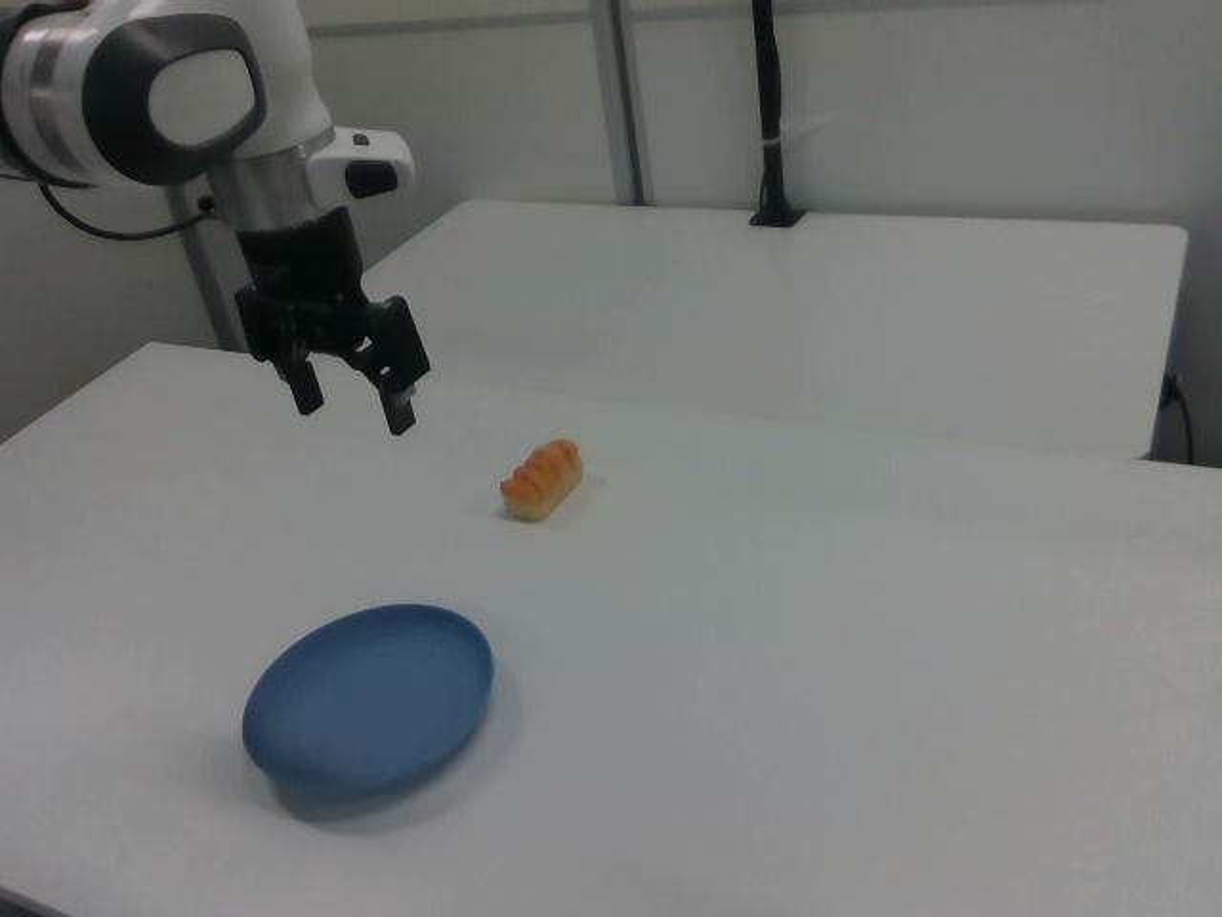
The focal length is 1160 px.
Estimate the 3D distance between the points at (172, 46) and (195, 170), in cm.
6.9
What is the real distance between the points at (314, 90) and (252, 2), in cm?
7.1
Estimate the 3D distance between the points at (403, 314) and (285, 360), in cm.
11.9
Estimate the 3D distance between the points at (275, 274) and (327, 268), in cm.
3.3
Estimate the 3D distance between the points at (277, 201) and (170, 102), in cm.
11.1
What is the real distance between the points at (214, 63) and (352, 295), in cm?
18.7
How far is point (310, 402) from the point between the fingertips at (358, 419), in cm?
4.5
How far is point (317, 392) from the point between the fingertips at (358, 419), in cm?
4.6
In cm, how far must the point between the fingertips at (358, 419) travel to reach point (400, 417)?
5.5
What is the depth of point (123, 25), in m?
0.614
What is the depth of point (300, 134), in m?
0.718
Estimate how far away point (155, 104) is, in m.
0.617
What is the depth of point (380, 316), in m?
0.770
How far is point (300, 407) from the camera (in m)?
0.876
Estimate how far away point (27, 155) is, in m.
0.657
